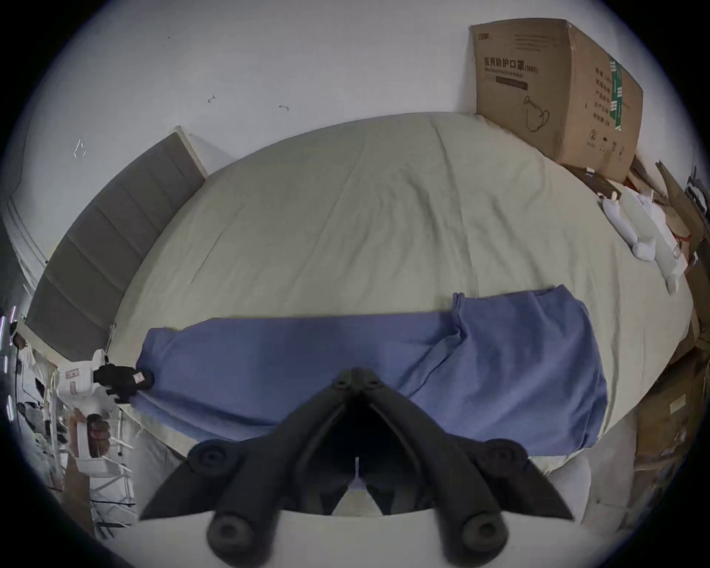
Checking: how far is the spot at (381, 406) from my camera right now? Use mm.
71 mm
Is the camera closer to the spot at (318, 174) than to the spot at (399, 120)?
yep
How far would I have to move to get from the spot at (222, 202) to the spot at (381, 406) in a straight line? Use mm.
687 mm
